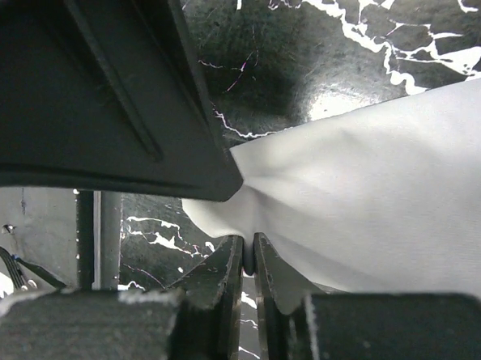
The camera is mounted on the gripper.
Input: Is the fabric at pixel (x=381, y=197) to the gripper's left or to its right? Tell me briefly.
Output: My answer: right.
